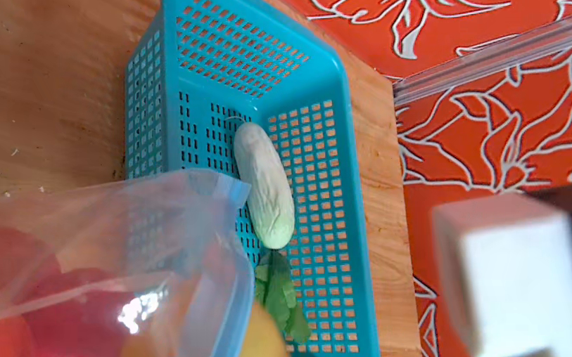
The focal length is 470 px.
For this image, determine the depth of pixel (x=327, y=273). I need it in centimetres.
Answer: That's 51.5 centimetres.
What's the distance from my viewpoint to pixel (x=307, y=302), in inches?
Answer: Somewhere near 20.4 inches.
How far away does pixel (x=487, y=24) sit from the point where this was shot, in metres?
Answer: Somewhere near 0.849 metres.
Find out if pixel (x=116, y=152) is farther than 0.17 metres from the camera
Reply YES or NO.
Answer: YES
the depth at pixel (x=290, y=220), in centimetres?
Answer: Maybe 51.3 centimetres.
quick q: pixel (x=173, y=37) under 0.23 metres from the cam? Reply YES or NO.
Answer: NO
